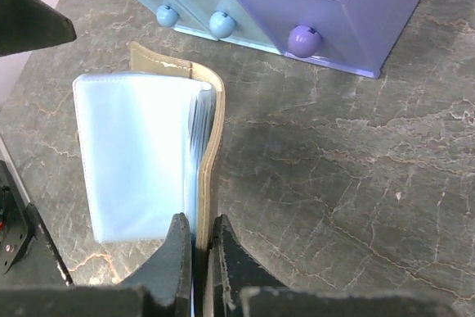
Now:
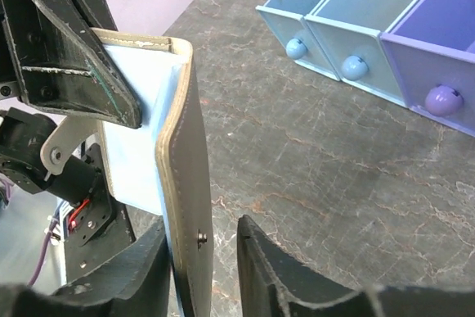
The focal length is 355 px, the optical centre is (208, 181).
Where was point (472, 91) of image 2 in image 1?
[325, 26]
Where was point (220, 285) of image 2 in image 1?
hidden
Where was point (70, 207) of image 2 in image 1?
out of view
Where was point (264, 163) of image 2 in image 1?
hidden
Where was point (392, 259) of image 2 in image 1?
[293, 209]
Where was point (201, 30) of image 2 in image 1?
[81, 15]
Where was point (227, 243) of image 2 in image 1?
hidden
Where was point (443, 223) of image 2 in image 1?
[331, 162]
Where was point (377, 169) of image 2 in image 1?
[266, 122]
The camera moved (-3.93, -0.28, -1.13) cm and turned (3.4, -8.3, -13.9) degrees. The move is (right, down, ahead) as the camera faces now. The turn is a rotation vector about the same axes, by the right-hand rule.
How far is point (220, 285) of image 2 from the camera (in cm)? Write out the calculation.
Same point in image 1: hidden, so can't triangulate
Depth: about 29.9 cm
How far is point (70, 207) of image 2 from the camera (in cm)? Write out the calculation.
Same point in image 1: out of view, so can't triangulate
Depth: about 54.8 cm
